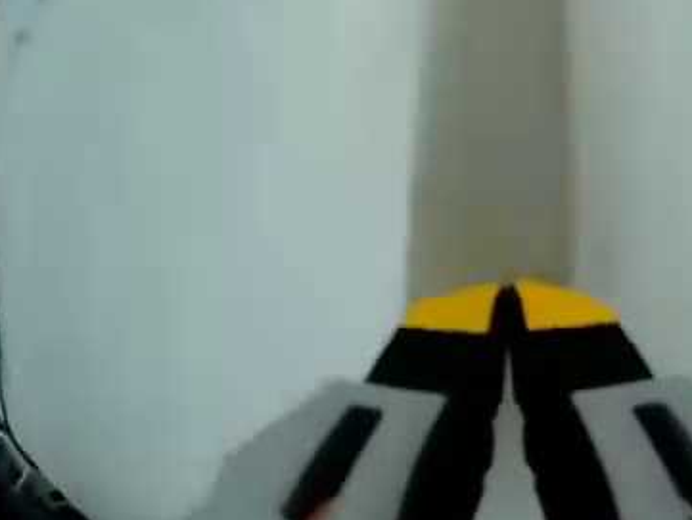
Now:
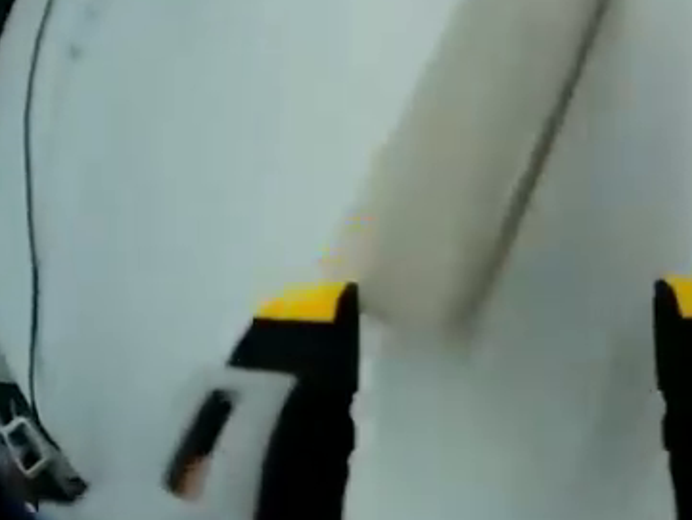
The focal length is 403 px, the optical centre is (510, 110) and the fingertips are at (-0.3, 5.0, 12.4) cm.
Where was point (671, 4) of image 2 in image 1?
out of view
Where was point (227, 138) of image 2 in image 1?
[184, 132]
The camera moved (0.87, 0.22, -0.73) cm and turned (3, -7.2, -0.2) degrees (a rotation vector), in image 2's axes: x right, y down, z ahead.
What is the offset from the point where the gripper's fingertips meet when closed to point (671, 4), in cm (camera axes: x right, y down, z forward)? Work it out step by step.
Match in image 1: out of view, so can't triangulate
Estimated depth ≈ 20.8 cm
Right of the camera ≈ 9.1 cm
Down from the camera ≈ -5.9 cm
Offset = (right, down, depth) − fingertips = (9.1, -5.9, 20.8) − (-0.3, 5.0, 12.4) = (9.4, -10.9, 8.4) cm
Between the fingers? no
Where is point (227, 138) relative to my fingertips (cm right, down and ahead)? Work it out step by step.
Match in image 1: (184, 132)
Lens distortion: too large to triangulate
Estimated depth ≈ 18.4 cm
Right of the camera ≈ -15.8 cm
Down from the camera ≈ 1.6 cm
Offset = (right, down, depth) − fingertips = (-15.8, 1.6, 18.4) − (-0.3, 5.0, 12.4) = (-15.5, -3.4, 6.0) cm
Between the fingers? no
